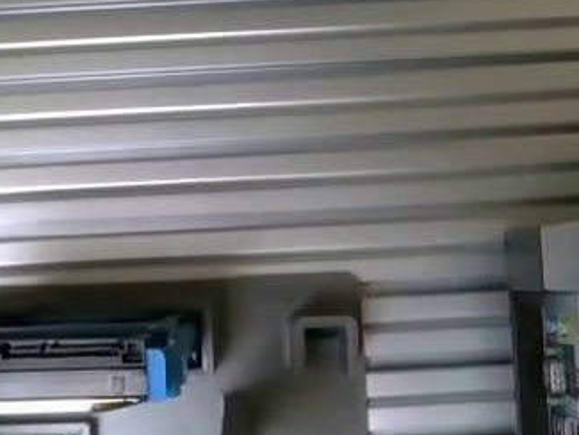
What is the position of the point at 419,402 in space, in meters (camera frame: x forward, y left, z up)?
(0.377, -0.069, -0.099)

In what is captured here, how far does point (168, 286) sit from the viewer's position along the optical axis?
369 millimetres

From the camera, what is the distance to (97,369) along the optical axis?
21.4cm

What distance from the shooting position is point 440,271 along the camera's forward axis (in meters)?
0.383

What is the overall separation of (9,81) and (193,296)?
0.156 metres

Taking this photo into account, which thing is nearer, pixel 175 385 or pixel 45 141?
pixel 175 385

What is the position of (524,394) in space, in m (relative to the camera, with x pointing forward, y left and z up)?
(0.362, -0.119, -0.091)

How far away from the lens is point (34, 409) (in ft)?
0.699

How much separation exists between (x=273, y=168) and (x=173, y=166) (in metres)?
0.054

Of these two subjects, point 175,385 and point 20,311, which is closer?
point 175,385

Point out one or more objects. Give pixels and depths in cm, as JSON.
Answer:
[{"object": "disk", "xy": [25, 366], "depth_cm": 21.3}]

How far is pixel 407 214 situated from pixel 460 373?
0.090 metres

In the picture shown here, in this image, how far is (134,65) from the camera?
1.250 ft

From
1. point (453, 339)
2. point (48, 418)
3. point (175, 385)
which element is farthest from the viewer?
point (453, 339)

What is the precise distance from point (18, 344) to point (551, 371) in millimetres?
257

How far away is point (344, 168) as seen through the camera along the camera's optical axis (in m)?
0.385

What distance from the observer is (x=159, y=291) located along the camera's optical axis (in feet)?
1.210

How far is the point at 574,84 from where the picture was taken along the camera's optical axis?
0.398m
